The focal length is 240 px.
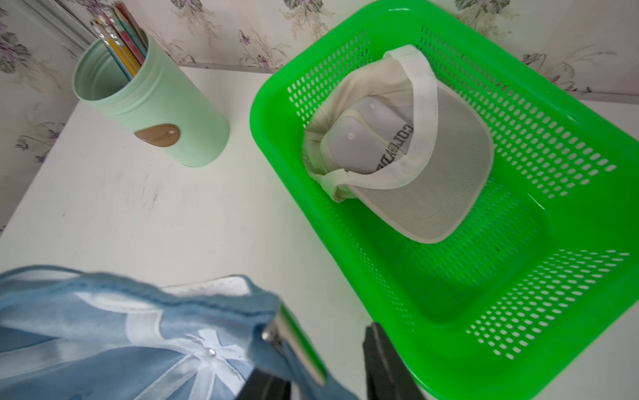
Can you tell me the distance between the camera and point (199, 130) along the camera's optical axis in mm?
356

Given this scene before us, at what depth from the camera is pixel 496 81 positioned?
25.6 cm

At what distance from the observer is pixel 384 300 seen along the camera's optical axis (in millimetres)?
207

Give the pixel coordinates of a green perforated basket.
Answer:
(535, 282)

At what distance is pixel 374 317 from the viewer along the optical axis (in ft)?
0.665

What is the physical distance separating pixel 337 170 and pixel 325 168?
24 millimetres

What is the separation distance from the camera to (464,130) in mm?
293

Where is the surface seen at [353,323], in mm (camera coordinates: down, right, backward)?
(139, 42, -288)

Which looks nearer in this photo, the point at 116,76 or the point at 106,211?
the point at 116,76

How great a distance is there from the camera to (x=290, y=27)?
385mm

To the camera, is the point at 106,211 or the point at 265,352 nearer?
the point at 265,352

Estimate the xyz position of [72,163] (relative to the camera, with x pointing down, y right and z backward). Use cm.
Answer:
(-6.6, -47.9, -47.6)

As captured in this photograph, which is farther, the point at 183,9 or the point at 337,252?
the point at 183,9

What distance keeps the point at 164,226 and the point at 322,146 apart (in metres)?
0.284

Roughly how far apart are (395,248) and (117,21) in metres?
0.394

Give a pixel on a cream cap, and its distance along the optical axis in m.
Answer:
(407,153), 0.296 m

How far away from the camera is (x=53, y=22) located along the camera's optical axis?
0.495 meters

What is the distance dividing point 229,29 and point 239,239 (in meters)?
0.342

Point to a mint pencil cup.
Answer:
[149,109]

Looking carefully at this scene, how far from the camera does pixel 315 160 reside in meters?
0.318
